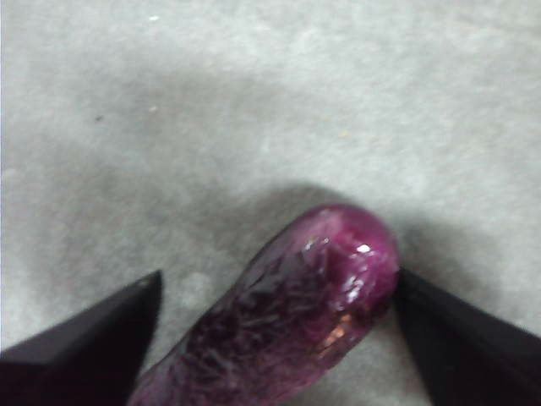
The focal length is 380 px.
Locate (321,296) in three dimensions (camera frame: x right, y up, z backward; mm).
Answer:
(13, -26, -108)

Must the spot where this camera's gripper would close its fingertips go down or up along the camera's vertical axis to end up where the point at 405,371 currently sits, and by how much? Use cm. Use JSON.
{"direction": "down", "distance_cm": 3.2}

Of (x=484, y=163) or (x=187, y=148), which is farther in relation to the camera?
(x=187, y=148)

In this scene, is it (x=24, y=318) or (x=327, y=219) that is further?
(x=24, y=318)

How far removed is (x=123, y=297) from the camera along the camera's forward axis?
10.8 cm

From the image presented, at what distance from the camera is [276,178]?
0.154m

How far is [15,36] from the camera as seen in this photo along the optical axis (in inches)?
7.97

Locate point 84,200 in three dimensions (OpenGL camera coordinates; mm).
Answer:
(-90, 1, -182)

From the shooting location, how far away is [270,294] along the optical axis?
11.4cm

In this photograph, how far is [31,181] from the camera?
0.192 metres

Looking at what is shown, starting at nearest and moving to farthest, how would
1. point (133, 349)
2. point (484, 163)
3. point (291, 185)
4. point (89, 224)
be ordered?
1. point (133, 349)
2. point (484, 163)
3. point (291, 185)
4. point (89, 224)

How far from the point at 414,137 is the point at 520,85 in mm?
37

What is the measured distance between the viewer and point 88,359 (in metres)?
0.089

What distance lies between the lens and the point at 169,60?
173mm

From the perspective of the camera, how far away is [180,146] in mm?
168

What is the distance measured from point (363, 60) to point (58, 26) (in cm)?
15.4

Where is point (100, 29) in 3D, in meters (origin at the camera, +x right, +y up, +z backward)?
(-0.085, 0.084, -0.185)

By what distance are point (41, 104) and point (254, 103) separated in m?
0.114

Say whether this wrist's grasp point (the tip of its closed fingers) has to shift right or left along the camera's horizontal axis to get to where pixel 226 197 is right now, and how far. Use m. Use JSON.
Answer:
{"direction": "left", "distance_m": 0.021}

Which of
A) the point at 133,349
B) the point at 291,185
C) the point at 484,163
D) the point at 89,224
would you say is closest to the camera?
the point at 133,349

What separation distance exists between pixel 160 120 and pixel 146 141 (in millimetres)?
11

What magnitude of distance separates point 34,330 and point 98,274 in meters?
0.047

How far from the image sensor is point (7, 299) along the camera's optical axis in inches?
7.58

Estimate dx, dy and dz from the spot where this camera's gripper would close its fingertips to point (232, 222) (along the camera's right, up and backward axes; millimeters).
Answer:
(-18, 19, -26)

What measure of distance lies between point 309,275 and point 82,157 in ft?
0.435

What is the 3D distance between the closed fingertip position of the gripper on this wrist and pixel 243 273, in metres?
0.013

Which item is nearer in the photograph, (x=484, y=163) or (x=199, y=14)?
(x=484, y=163)
